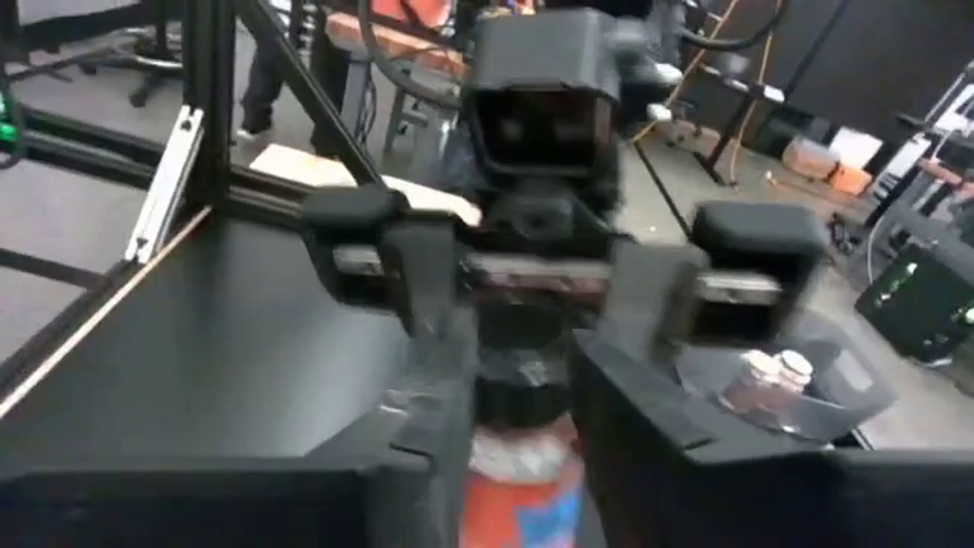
Please say distance from gripper finger tip until the black lid. Answer in centimetres. 2.4 cm
